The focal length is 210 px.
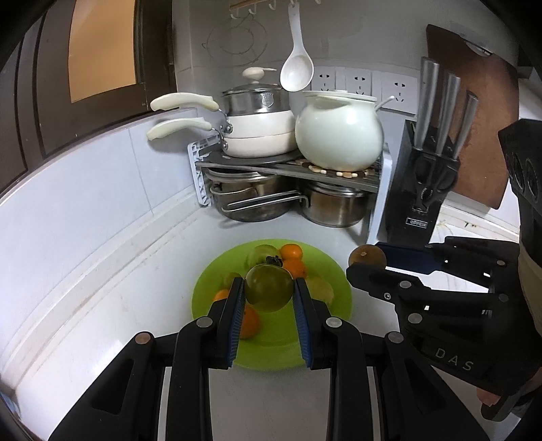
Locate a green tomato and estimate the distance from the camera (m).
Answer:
(268, 287), 0.106 m

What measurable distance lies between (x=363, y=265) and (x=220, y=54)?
510mm

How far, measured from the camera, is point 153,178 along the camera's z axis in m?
0.378

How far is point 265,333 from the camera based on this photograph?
234mm

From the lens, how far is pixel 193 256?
1.192 feet

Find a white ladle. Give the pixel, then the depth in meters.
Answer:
(297, 68), 0.309 meters

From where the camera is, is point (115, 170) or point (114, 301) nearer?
point (114, 301)

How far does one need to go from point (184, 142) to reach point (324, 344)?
0.473 metres

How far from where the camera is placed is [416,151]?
0.223 meters

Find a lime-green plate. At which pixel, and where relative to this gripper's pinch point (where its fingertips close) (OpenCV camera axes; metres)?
(335, 271), offset (0.098, 0.027, 0.161)

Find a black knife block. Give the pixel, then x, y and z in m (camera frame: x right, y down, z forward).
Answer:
[427, 190], at (0.246, -0.061, 0.251)

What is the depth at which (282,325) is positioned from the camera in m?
0.242

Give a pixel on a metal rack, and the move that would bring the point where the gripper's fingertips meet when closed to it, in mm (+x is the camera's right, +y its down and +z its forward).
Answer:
(291,170), offset (38, -135, 207)

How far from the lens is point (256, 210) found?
419mm

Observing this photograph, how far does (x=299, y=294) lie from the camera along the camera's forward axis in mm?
103

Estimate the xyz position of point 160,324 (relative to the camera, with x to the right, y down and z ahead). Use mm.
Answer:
(-155, 134, 246)

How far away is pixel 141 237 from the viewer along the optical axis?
370 millimetres

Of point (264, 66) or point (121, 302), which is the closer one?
point (121, 302)

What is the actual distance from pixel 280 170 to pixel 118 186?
0.991ft

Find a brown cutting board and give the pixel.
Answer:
[481,112]

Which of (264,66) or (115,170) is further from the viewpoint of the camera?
(264,66)

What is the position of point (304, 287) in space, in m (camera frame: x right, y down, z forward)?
(0.019, 0.031, 0.107)

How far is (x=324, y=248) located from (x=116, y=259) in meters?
0.396
